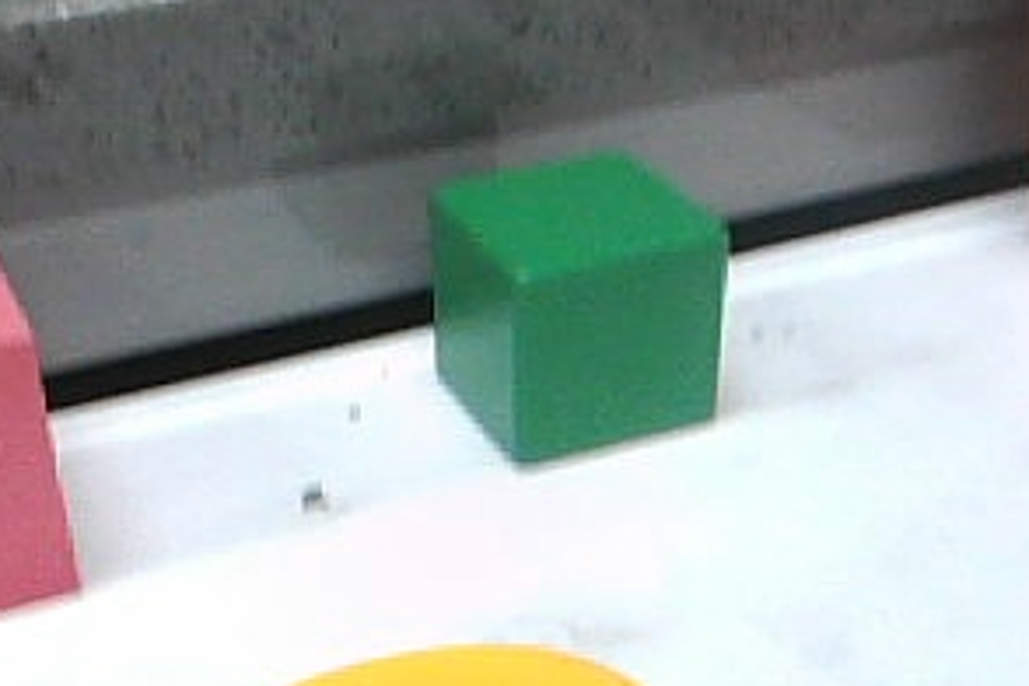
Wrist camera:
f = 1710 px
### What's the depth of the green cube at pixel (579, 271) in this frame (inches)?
13.6 in

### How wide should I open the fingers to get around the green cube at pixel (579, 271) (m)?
0.066 m

